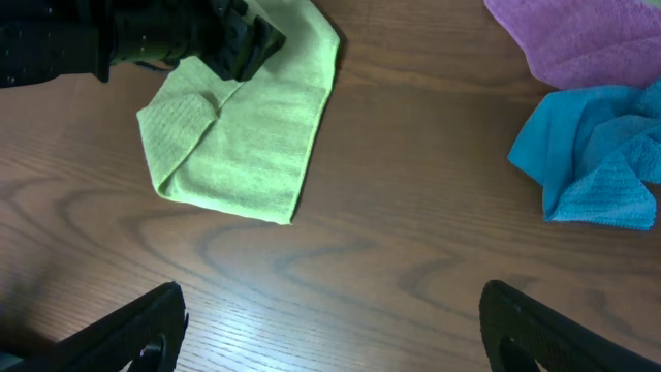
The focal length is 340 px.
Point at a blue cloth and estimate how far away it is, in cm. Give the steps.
Location: (586, 149)
Endpoints: (585, 89), (585, 220)
Apparent size = 220 - 89 = 131 px
Actual size ≈ 11.9 cm
Depth = focal length * actual size / apparent size = 340 * 11.9 / 131 = 30.9 cm
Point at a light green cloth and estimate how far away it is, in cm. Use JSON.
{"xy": [228, 130], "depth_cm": 41.0}
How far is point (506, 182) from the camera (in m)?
0.344
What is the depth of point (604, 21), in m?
0.313
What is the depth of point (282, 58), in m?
0.419
